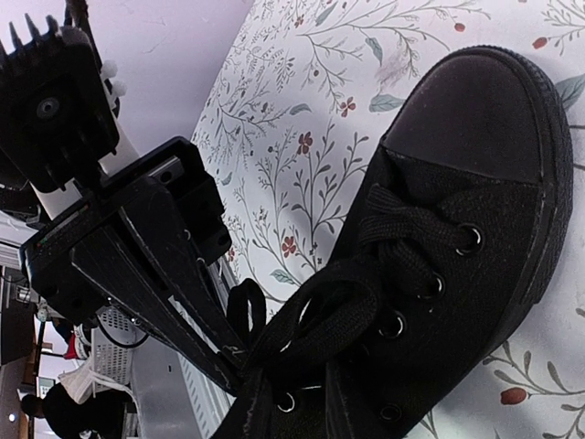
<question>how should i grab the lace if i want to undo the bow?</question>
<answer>pinch one loose end of the lace rather than a loop, and pull it gently away from the knot.</answer>
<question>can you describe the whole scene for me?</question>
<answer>a black lace-up shoe with metal eyelets lies on a white surface printed with leafy stems and red flowers, and a black gripper comes in from the left with its tips by the bow. the background on the left is a cluttered room with a pale wall, a white basket-like thing and some dark shapes that are hard to make out.</answer>
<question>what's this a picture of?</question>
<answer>a black canvas sneaker with a tied lace on a floral-patterned surface, with a black robot gripper reaching in at its laces.</answer>
<question>What is the distance between the camera and point (515, 373)?</question>
<answer>around 0.085m</answer>
